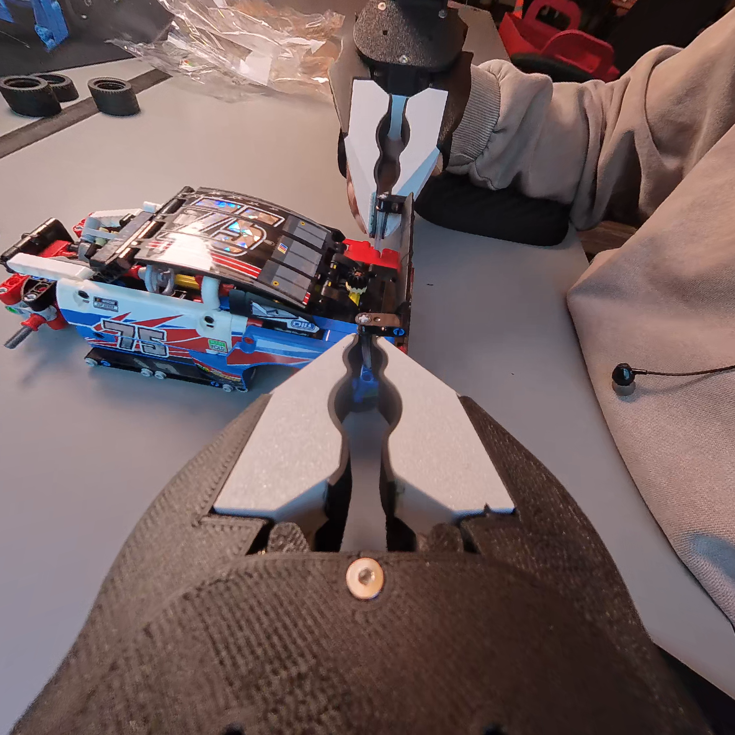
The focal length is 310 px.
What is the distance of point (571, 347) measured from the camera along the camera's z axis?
0.859 feet

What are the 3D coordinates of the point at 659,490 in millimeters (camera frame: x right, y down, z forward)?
(181, 76, 191)

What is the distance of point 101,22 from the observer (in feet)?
1.35

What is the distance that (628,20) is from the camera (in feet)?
3.10

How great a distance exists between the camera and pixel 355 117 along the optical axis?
0.20m

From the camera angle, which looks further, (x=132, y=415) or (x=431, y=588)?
(x=132, y=415)

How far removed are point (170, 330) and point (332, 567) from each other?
160mm

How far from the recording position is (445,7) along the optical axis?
0.20 metres

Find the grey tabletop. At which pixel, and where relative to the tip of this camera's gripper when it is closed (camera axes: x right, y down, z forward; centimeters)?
(159, 457), offset (-11.0, 6.2, 1.1)

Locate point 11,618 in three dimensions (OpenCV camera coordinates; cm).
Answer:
(-14.1, 9.9, 12.2)

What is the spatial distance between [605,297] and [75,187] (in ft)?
1.55

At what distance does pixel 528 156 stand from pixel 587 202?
92 millimetres

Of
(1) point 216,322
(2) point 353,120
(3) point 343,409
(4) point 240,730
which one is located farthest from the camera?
(2) point 353,120

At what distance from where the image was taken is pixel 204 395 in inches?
7.33

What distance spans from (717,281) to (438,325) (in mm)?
177

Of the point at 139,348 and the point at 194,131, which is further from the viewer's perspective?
the point at 194,131

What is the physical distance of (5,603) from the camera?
12.4cm

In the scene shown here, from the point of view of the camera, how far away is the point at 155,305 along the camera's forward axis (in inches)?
6.26

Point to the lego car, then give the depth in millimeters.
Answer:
(191, 294), 179 millimeters
